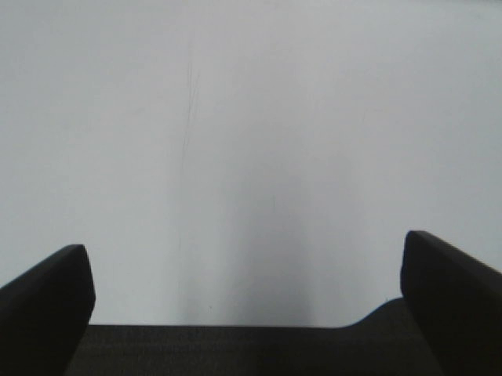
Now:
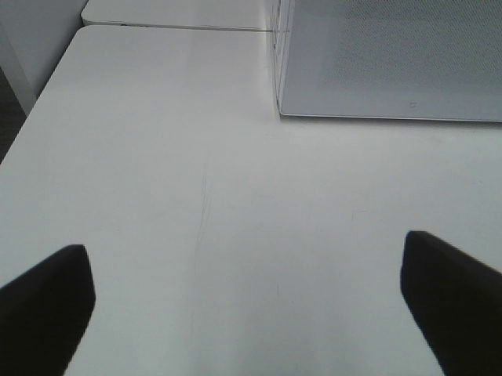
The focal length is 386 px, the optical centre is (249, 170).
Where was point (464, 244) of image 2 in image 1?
[483, 154]
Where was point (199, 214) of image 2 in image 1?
[183, 114]
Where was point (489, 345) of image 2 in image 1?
on the gripper
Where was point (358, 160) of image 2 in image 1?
[376, 45]
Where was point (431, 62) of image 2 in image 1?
out of view
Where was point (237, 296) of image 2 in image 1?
[227, 211]
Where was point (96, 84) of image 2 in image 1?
out of view
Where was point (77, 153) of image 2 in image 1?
[28, 30]
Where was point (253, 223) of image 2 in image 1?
[247, 127]
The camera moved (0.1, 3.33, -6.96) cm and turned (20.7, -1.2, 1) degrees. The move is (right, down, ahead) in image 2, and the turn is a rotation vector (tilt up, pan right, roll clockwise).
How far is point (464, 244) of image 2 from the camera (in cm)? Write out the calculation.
In image 1: (483, 154)
Lens distortion: small
Corrected for the turn = (483, 154) rotated by (-20.7, 1.2, -1) degrees = (507, 294)
Disparity in y = 294 - 244 = 50 px
Pixels from centre = 294 - 170 = 124 px
Depth = (focal length * move down - pixels from centre * move ahead) / disparity = (386 * 3.33 - 124 * (-6.96)) / 50 = (1285.38 - (-863.04)) / 50 = 2148.42 / 50 = 43.0 cm
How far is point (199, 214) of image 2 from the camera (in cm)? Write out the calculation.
In image 1: (183, 114)
Lens distortion: small
Corrected for the turn = (183, 114) rotated by (-20.7, 1.2, -1) degrees = (191, 256)
Disparity in y = 256 - 214 = 42 px
Pixels from centre = 256 - 170 = 86 px
Depth = (focal length * move down - pixels from centre * move ahead) / disparity = (386 * 3.33 - 86 * (-6.96)) / 42 = (1285.38 - (-598.56)) / 42 = 1883.94 / 42 = 44.9 cm
